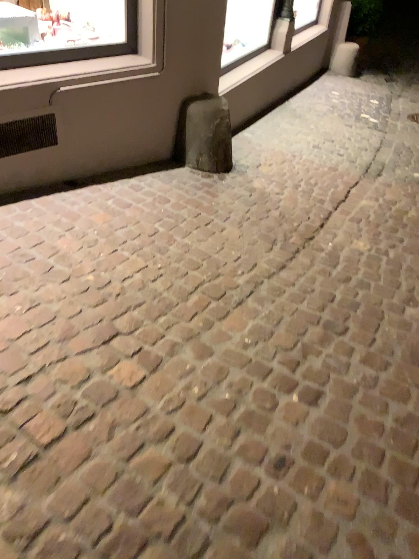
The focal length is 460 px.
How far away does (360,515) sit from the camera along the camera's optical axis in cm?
127

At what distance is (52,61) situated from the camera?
2.54 meters

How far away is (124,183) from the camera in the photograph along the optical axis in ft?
9.26

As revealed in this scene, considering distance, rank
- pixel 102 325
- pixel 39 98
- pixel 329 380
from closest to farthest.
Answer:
pixel 329 380 → pixel 102 325 → pixel 39 98

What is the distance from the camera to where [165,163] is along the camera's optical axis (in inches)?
124

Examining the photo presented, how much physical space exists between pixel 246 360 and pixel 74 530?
0.82m

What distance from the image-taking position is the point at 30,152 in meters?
2.47

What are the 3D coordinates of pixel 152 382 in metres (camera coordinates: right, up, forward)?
(-0.20, -0.38, 1.61)

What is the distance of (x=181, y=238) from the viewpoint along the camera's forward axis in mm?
2432

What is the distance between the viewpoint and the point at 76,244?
223cm

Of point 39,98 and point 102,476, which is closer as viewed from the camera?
point 102,476

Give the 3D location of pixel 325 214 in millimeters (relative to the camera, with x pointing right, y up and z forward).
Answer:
(746, 381, 2951)

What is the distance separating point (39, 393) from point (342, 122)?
4343 mm

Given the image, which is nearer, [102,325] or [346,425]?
[346,425]

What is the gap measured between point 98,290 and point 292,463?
1.06 meters

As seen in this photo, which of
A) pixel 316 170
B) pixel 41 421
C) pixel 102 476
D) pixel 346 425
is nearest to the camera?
pixel 102 476

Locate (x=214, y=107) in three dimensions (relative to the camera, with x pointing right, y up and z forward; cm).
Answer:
(3, 111, 307)

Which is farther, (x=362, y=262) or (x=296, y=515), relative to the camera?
(x=362, y=262)

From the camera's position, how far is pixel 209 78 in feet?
10.7

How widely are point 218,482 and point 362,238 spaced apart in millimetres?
1845

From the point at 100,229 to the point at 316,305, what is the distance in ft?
3.75

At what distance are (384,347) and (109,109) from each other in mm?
1979

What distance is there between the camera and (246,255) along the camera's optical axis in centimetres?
239
